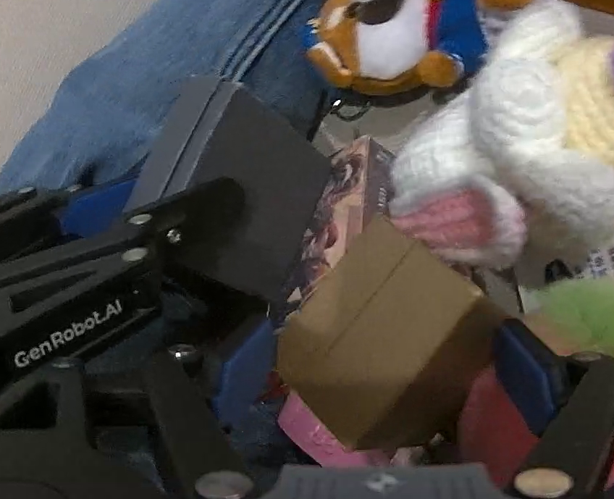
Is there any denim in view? Yes, there is blue denim at the upper left.
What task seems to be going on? Picking up or placing a brown box
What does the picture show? A gripper holds a small brown box above a cluttered pile that includes soft toys, a dark grey box and blue denim.
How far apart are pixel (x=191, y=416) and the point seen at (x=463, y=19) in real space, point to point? About 17.0 cm.
